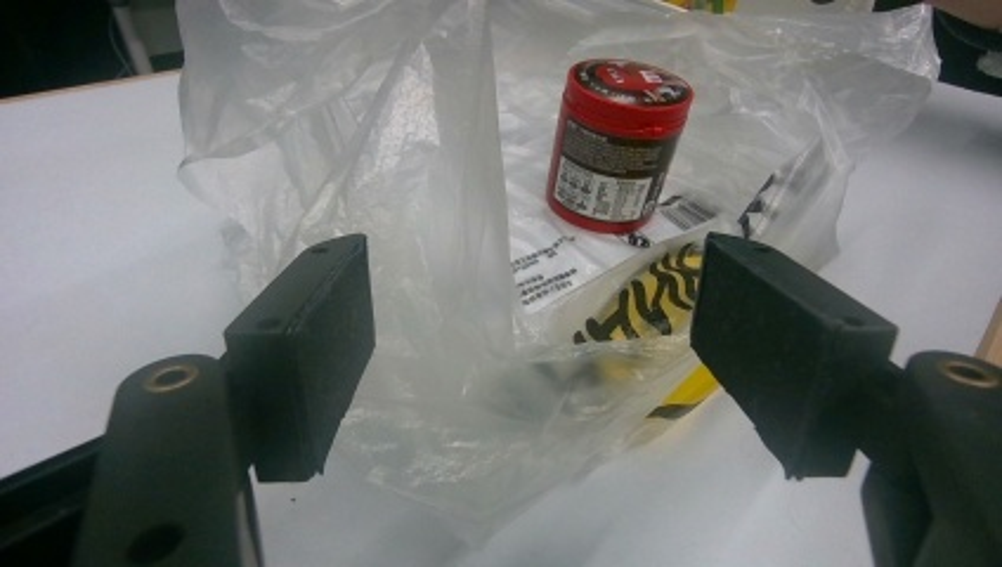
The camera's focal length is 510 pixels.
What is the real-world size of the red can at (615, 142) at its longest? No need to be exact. Estimated 9 centimetres.
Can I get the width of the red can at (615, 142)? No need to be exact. 6 centimetres
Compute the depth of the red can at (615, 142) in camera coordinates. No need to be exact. Around 25 centimetres.
